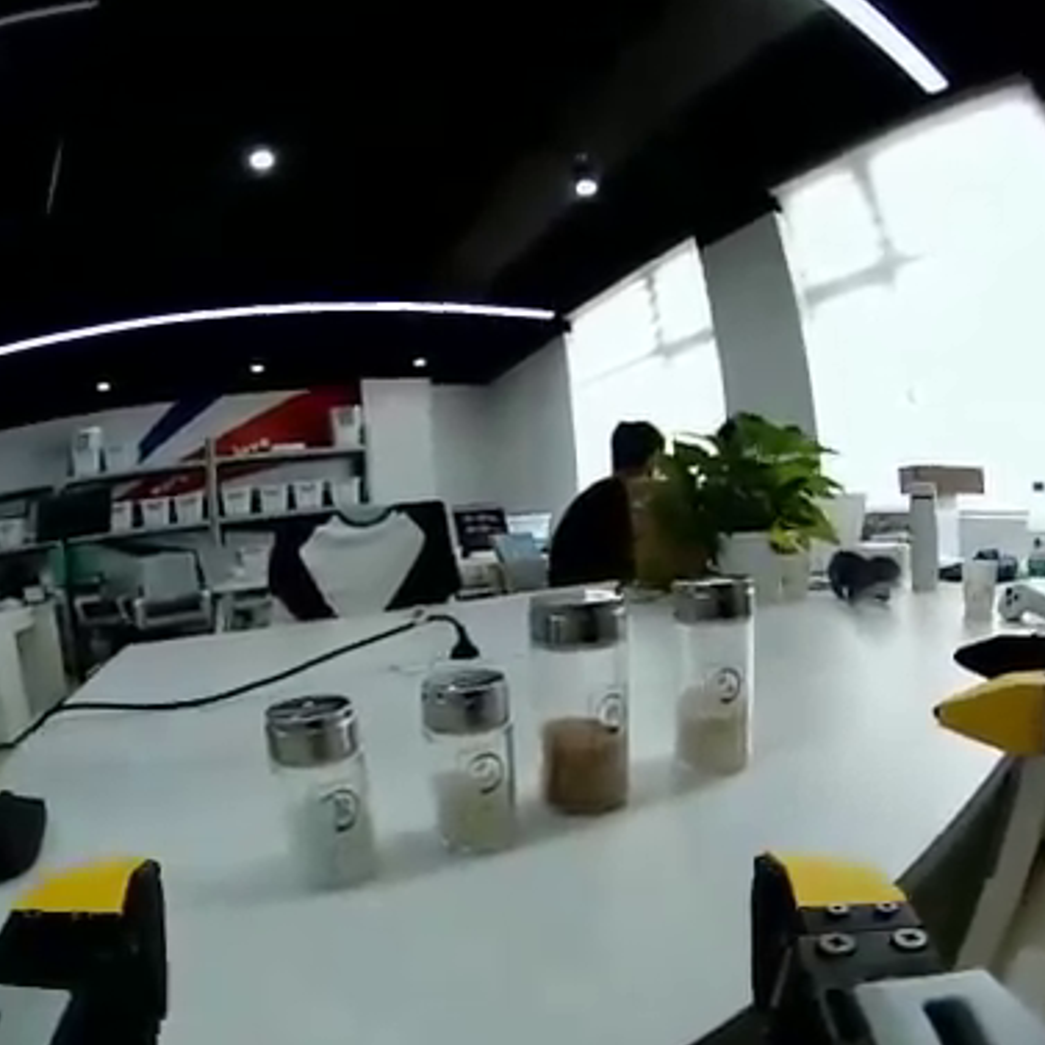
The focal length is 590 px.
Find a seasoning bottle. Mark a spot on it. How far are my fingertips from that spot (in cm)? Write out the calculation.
Where the fingertips would meet: pixel (452, 834), depth ≈ 12.4 cm
Seasoning bottle: pixel (575, 627), depth ≈ 30.3 cm
Ahead = object depth − fingertip depth = 30.3 − 12.4 = 17.9 cm
Right of the fingertips ≈ 6.1 cm
Down from the fingertips ≈ -4.1 cm
Distance = √(ahead² + right² + down²) = √(17.9² + 6.1² + (-4.1)²) = 19.4 cm
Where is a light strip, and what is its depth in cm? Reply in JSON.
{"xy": [383, 306], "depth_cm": 364.7}
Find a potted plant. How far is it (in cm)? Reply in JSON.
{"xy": [741, 489], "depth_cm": 101.1}
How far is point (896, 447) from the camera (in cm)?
201.4
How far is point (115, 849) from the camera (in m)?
0.285
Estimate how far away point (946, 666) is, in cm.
46.7
